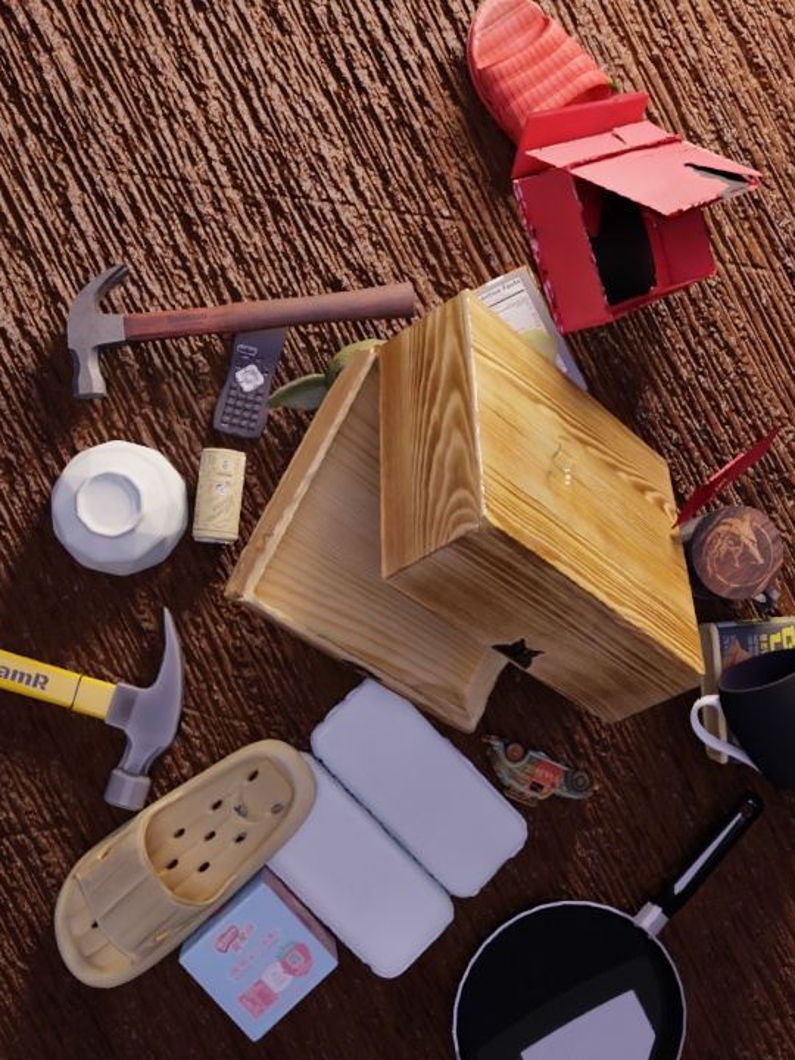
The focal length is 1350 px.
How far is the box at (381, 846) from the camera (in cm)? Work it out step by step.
Endpoints: (314, 727), (479, 892)
Physical span ≈ 20.3 cm
Span in the image = √((479 − 314)² + (892 − 727)²) = 233 px
Distance = focal length × physical span / span in the image = 1350 × 20.3 / 233 = 117.6 cm
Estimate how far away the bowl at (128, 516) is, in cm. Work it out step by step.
Endpoints: (50, 508), (188, 508)
Physical span ≈ 11.7 cm
Span in the image = 188 − 50 = 138 px
Distance = focal length × physical span / span in the image = 1350 × 11.7 / 138 = 114.5 cm
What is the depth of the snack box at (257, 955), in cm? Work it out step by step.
Endpoints: (213, 999), (307, 910)
Physical span ≈ 10.9 cm
Span in the image = √((307 − 213)² + (999 − 910)²) = 129 px
Distance = focal length × physical span / span in the image = 1350 × 10.9 / 129 = 114.1 cm
